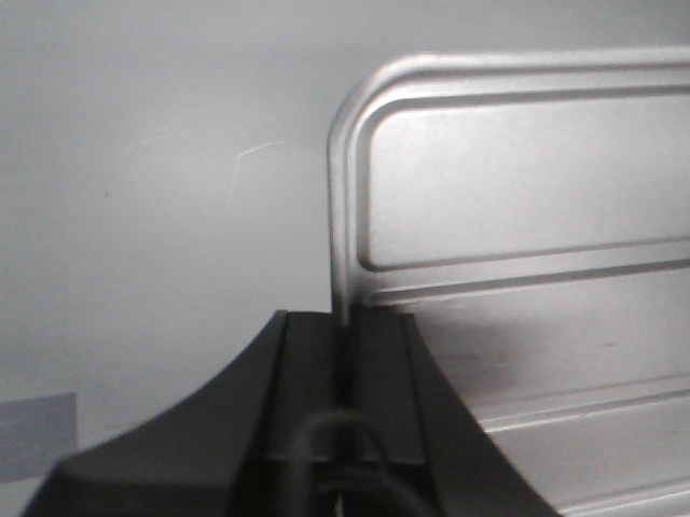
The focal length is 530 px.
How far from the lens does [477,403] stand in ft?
0.48

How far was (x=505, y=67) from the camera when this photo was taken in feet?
0.39

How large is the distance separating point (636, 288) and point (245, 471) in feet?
0.40

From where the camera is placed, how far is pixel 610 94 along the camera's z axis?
124mm

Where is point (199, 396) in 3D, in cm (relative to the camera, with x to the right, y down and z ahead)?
(-2.0, 2.5, 8.2)

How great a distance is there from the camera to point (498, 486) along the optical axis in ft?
0.21

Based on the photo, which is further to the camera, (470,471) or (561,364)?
(561,364)

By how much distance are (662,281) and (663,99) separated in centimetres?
4.9

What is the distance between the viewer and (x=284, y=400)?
89mm

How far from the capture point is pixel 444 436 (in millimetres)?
76

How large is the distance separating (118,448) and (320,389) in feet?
0.12

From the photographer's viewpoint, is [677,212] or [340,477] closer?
[340,477]

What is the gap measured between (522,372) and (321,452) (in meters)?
0.09

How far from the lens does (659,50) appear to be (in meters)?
0.12

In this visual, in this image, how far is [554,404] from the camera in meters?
0.15

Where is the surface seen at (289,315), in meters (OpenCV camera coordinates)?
(-0.010, 0.018, 0.118)

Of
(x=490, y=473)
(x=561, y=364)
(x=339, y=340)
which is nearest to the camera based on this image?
(x=490, y=473)

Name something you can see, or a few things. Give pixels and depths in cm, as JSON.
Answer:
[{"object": "silver tray", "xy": [518, 215], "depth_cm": 13.0}]
